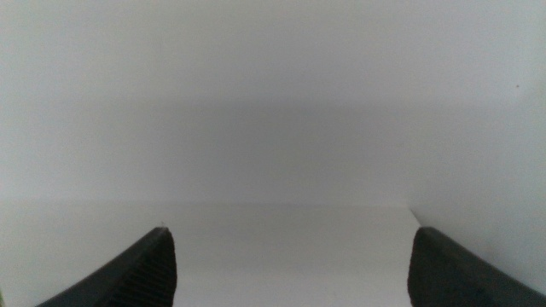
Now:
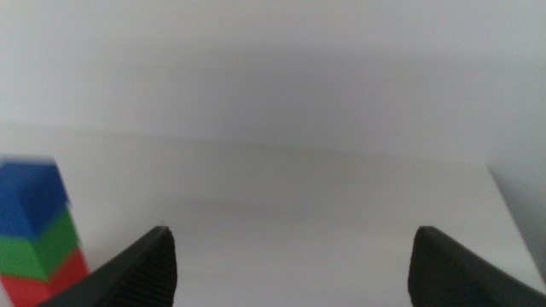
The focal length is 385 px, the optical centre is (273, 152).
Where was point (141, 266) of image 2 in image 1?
on the gripper
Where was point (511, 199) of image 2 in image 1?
hidden
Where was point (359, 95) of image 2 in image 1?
[296, 157]
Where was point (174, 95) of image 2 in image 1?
[118, 169]
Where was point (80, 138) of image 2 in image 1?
[17, 219]
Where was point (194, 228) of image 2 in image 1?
hidden
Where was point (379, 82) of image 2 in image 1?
[312, 144]
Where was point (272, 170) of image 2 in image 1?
[218, 234]
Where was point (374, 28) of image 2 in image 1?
[302, 98]
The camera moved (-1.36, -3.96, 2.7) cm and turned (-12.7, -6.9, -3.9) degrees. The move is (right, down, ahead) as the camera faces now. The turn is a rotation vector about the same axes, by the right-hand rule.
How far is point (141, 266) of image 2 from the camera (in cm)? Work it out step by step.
In image 1: it moves with the camera, so can't triangulate
Depth ~ 9.3 cm
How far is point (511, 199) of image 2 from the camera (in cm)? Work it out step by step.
In image 1: hidden, so can't triangulate
Depth ~ 65.7 cm
